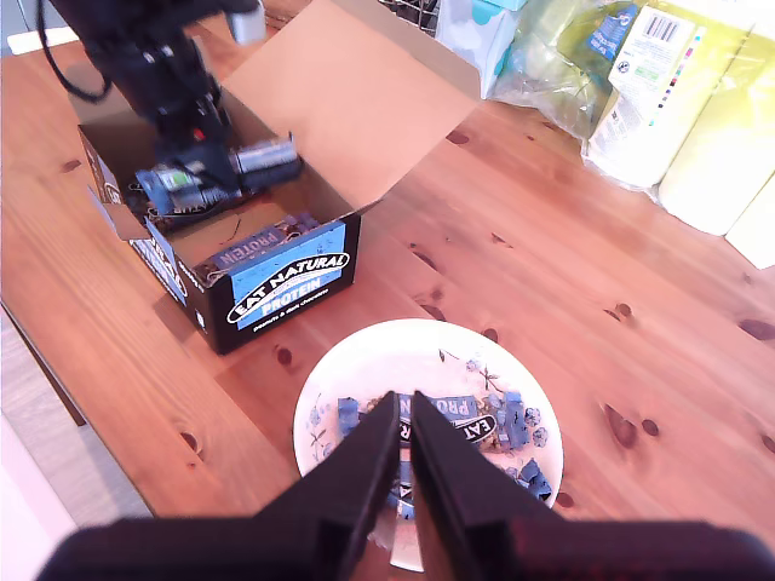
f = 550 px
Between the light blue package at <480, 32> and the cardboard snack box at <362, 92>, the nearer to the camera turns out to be the cardboard snack box.
